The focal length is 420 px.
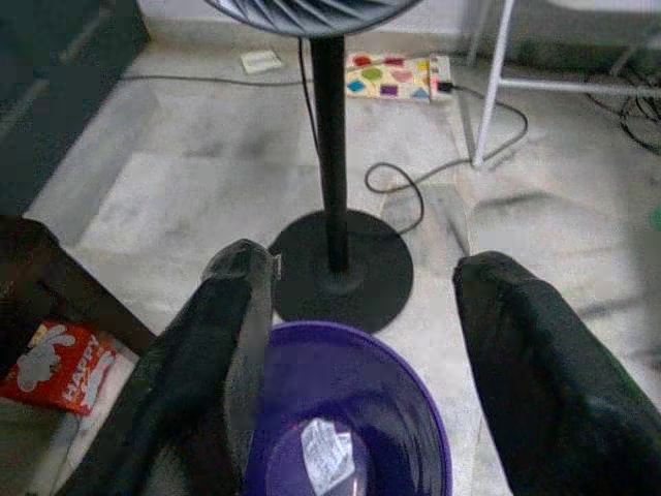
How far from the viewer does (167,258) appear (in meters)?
0.838

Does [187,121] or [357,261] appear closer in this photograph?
[357,261]

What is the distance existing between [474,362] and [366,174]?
0.864 m

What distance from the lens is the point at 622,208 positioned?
2.841ft

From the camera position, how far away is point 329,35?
298 millimetres

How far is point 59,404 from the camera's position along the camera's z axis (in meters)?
0.608

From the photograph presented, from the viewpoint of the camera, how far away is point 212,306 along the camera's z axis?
0.221 ft

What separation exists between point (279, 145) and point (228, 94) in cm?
23.0

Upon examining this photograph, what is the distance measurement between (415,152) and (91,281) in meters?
0.731

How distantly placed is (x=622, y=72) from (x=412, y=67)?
1.764 feet

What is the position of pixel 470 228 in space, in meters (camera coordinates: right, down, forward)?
(0.289, -0.032, 0.852)

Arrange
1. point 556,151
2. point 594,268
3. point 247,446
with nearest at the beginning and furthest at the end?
point 247,446 → point 594,268 → point 556,151

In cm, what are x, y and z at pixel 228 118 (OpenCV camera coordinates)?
(-25.2, -31.4, 102.9)

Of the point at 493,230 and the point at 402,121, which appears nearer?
the point at 493,230

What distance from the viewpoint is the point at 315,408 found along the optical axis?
0.632 m

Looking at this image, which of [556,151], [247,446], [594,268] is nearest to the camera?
[247,446]

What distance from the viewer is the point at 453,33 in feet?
3.542

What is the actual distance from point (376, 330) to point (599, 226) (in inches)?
20.47

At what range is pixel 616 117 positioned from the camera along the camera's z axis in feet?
3.242

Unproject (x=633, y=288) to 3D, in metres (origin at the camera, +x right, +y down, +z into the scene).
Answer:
(0.575, 0.084, 0.778)

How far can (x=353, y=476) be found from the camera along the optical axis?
0.610 meters

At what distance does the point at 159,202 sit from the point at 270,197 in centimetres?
24.4

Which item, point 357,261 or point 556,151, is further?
point 556,151
